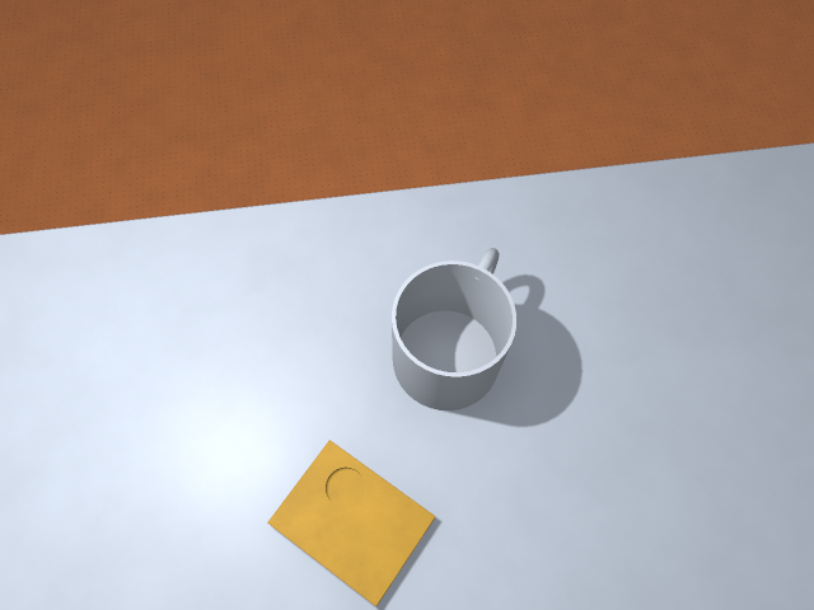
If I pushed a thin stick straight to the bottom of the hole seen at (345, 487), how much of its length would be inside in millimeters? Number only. 3
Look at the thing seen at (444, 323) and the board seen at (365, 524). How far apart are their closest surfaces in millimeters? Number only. 67
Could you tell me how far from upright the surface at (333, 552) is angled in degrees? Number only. 90
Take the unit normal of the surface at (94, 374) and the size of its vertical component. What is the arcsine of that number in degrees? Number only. 90
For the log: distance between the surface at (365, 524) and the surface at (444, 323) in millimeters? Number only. 178
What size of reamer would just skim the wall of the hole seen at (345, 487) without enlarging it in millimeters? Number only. 30
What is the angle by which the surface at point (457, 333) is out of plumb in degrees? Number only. 90
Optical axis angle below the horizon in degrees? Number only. 67
